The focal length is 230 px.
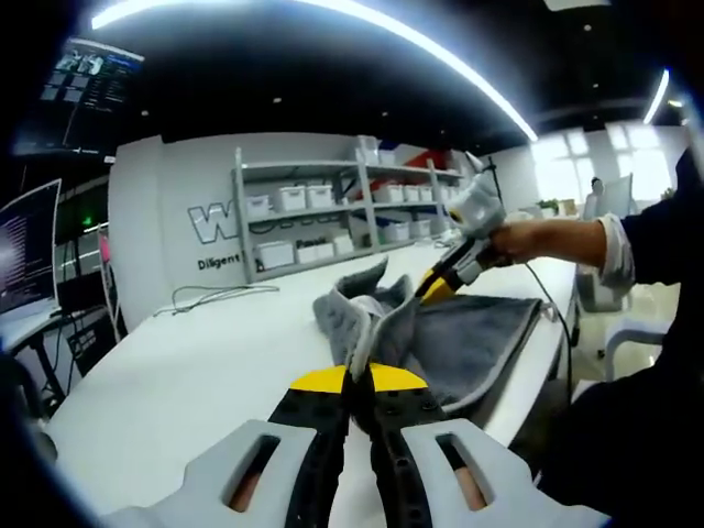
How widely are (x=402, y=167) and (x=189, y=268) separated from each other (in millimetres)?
3153

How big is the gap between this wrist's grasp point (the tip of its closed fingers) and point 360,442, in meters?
0.073

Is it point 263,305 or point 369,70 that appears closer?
point 263,305

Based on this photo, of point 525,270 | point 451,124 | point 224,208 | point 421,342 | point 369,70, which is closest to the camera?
point 421,342

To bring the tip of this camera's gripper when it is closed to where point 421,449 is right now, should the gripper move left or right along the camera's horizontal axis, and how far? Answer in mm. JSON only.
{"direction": "right", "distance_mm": 20}

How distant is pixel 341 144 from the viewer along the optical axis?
3.438 m

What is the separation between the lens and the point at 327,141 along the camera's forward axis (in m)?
3.277

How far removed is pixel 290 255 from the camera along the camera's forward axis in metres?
2.569

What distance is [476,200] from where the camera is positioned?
0.276m

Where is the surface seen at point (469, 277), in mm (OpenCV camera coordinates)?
(155, 19, 295)

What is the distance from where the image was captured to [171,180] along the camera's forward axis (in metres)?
1.996

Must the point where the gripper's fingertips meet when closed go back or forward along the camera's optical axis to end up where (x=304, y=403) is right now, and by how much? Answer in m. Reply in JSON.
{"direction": "back", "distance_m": 0.050}

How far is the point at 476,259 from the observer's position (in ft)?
0.946

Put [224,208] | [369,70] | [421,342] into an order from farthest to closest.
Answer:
[224,208]
[369,70]
[421,342]

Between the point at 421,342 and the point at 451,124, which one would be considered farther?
the point at 451,124

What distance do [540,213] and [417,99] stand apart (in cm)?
227.4

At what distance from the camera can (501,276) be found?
44.7 centimetres

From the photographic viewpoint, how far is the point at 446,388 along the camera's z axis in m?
0.151

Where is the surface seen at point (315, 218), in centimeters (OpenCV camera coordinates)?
(-55.4, -61.4, 309.1)

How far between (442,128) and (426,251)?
366.0cm

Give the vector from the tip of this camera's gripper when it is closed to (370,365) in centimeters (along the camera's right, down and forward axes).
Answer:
(0.9, -0.1, -1.8)

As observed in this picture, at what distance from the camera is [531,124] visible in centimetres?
321.9

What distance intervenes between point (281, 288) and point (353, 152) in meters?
2.558

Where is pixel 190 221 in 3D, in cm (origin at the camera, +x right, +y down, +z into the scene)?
(-192.1, -49.0, 219.3)

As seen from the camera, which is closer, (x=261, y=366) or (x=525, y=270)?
(x=261, y=366)

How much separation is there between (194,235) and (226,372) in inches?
104.25

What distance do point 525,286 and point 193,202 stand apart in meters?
2.997
